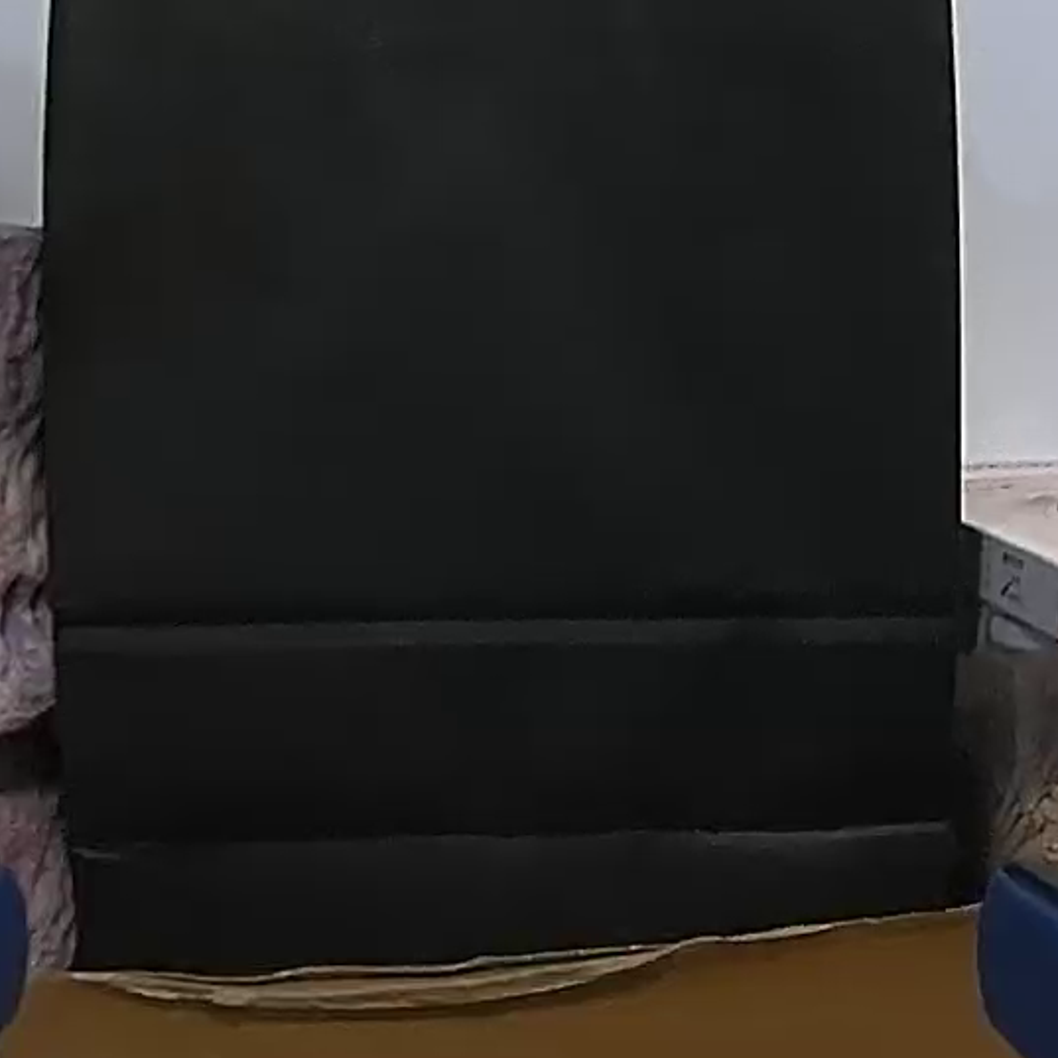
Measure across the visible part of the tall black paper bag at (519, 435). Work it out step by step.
True size: about 25.1 cm
Edge pixels: (45, 454), (963, 418)
Size in the image = sqrt((963 - 45)^2 + (454 - 418)^2) = 919 px
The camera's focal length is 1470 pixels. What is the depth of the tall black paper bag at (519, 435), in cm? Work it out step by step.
Depth = focal length * true size / size in the image = 1470 * 25.1 / 919 = 40.1 cm
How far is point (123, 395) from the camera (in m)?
0.39
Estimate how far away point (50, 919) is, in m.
0.41
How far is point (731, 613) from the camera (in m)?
0.40
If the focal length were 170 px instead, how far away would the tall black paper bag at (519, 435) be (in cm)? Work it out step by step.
Depth = focal length * true size / size in the image = 170 * 25.1 / 919 = 4.6 cm
